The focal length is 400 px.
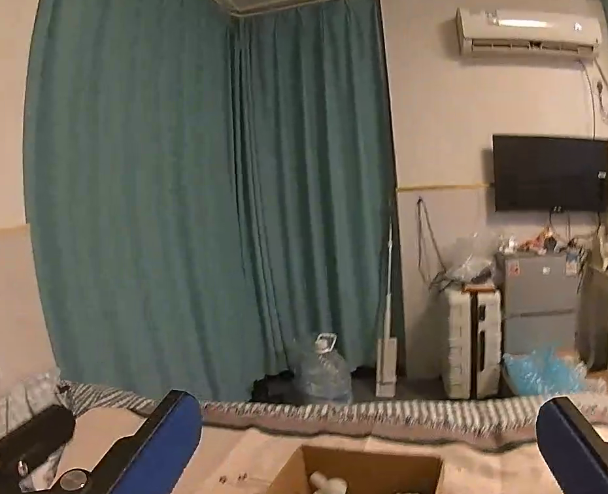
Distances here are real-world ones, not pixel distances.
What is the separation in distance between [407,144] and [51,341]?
199.0 cm

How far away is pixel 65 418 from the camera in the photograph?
0.461 feet

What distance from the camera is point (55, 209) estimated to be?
109.8 centimetres

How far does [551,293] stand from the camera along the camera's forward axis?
5.506 ft

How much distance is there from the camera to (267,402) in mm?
2136

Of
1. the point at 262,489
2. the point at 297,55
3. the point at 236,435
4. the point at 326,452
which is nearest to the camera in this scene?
the point at 326,452

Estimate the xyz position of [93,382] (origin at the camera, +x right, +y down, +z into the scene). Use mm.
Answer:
(-740, 439, 1197)

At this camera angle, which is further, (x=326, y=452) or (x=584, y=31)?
(x=584, y=31)

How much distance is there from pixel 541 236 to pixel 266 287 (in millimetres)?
1639

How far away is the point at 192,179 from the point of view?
75.55 inches

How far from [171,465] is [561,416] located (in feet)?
0.34

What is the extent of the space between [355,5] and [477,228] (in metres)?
1.58

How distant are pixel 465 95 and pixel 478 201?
24.70 inches

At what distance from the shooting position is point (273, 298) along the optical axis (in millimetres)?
2499

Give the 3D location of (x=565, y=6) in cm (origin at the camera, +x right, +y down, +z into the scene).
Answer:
(153.0, -157.1, 179.5)

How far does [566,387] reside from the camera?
4.181 feet

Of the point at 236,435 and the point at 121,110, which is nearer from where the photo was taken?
the point at 236,435

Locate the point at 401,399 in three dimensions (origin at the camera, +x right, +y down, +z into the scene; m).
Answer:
(0.529, 0.849, 2.084)

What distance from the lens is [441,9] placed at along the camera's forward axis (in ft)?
6.72

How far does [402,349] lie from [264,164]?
1.40m

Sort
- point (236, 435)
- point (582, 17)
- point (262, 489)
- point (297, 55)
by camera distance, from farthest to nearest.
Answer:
1. point (297, 55)
2. point (582, 17)
3. point (236, 435)
4. point (262, 489)

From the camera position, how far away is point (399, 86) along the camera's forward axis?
218.8 cm

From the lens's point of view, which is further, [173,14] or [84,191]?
[173,14]
